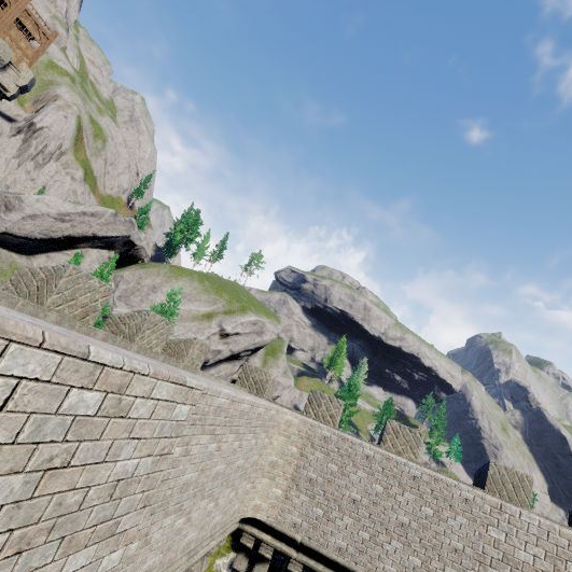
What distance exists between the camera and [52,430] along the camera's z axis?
229 centimetres

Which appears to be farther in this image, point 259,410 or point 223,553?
point 223,553

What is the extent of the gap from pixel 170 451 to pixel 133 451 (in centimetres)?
77

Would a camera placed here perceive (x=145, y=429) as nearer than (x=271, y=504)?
Yes

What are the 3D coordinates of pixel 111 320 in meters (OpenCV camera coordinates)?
(-4.93, 0.99, 9.80)

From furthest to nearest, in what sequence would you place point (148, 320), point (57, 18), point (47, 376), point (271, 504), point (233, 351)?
point (57, 18), point (233, 351), point (148, 320), point (271, 504), point (47, 376)

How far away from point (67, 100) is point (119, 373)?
76.7 meters

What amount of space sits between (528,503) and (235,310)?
142 feet

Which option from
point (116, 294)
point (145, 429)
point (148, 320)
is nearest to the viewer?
point (145, 429)

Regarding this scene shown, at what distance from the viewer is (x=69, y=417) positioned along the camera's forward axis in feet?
7.85

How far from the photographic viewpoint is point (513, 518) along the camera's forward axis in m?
7.42

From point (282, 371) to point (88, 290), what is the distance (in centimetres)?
5817

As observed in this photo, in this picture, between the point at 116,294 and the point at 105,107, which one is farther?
the point at 105,107

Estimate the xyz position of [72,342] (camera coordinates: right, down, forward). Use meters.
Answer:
(-1.40, 0.37, 2.29)

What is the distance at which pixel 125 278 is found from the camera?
45.7 metres

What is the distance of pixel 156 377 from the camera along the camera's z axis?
322cm

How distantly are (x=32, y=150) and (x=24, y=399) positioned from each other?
6856 centimetres

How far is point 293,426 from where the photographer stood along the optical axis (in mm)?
8838

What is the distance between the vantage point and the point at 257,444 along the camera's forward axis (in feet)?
24.6

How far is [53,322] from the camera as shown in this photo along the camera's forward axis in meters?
6.61

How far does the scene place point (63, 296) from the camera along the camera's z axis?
6964 mm

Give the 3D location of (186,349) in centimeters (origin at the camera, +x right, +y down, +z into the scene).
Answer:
(-353, 228, 1229)

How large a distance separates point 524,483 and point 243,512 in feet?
30.7
